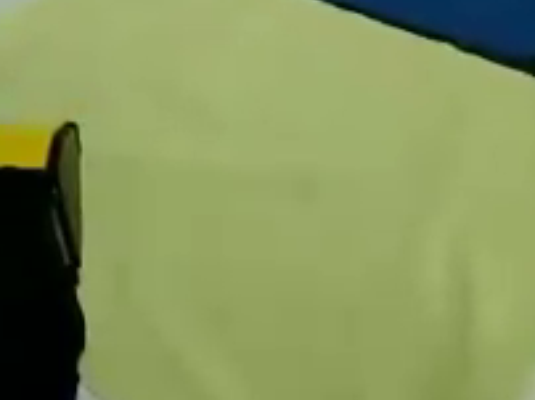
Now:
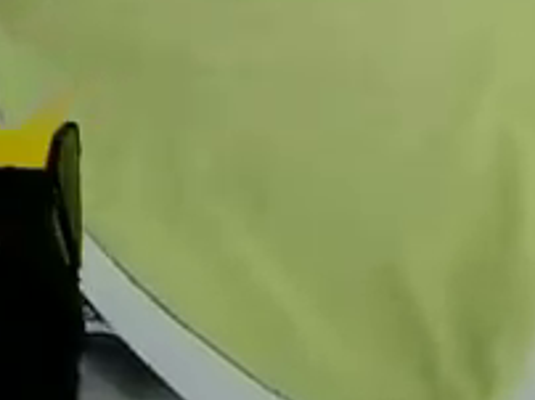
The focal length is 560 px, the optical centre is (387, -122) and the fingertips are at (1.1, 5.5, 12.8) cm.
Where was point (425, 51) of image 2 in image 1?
[376, 166]
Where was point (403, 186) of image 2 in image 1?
[356, 310]
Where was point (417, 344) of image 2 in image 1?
out of view
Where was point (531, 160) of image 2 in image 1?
[486, 285]
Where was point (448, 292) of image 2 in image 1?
out of view
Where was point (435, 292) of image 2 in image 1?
out of view
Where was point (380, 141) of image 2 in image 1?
[330, 263]
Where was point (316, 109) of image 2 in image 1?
[265, 226]
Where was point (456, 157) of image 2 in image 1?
[410, 282]
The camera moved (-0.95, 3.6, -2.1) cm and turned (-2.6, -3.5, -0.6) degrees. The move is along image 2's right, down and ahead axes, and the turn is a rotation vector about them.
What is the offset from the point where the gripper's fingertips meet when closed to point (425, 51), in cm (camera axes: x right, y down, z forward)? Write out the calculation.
Same point in image 1: (376, 166)
Lens distortion: too large to triangulate
Depth by eye ≈ 24.8 cm
Right of the camera ≈ 1.7 cm
Down from the camera ≈ 7.9 cm
Offset = (right, down, depth) − fingertips = (1.7, 7.9, 24.8) − (1.1, 5.5, 12.8) = (0.6, 2.4, 12.0) cm
Would the fingertips close on that exact spot? no
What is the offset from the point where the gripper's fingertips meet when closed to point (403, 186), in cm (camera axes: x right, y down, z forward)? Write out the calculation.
Same point in image 1: (356, 310)
Lens distortion: too large to triangulate
Depth by eye ≈ 19.3 cm
Right of the camera ≈ 0.6 cm
Down from the camera ≈ 11.9 cm
Offset = (right, down, depth) − fingertips = (0.6, 11.9, 19.3) − (1.1, 5.5, 12.8) = (-0.5, 6.4, 6.5) cm
Would the fingertips close on that exact spot? no
